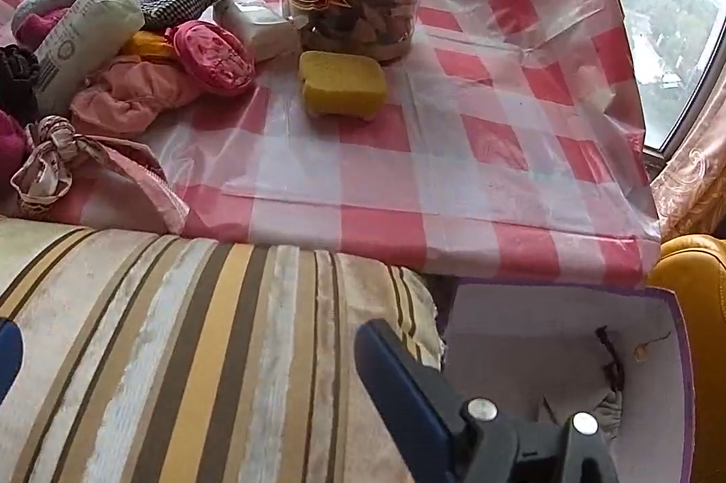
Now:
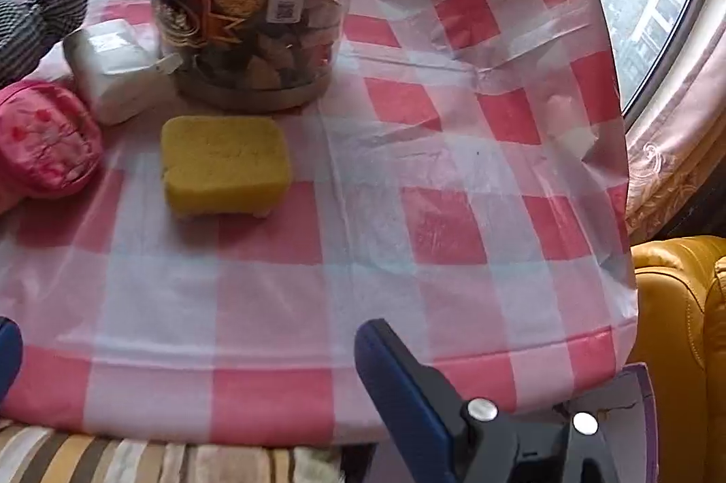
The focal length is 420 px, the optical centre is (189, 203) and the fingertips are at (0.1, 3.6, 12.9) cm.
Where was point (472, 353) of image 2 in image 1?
[521, 224]
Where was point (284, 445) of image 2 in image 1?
[393, 263]
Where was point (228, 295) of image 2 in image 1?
[348, 164]
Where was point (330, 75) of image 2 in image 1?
[410, 42]
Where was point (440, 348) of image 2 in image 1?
[497, 214]
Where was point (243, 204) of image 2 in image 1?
[356, 108]
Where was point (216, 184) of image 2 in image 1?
[340, 88]
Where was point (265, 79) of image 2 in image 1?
[367, 35]
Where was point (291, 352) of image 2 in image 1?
[393, 201]
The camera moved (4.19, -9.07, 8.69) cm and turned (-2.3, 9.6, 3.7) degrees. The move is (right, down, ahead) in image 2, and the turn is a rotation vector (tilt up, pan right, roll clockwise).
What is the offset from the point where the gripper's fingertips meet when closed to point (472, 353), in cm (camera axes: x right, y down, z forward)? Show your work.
Same point in image 1: (521, 224)
Lens distortion: too large to triangulate
Depth ≈ 17.7 cm
Right of the camera ≈ 15.2 cm
Down from the camera ≈ 8.1 cm
From the fingertips = (right, down, depth) − fingertips = (15.2, 8.1, 17.7) − (0.1, 3.6, 12.9) = (15.1, 4.5, 4.8) cm
Between the fingers? no
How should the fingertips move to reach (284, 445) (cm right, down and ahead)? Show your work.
Same point in image 1: (393, 263)
Lens distortion: too large to triangulate
Depth ≈ 16.5 cm
Right of the camera ≈ 4.3 cm
Down from the camera ≈ 11.1 cm
From the fingertips = (right, down, depth) − fingertips = (4.3, 11.1, 16.5) − (0.1, 3.6, 12.9) = (4.2, 7.5, 3.6) cm
Between the fingers? no
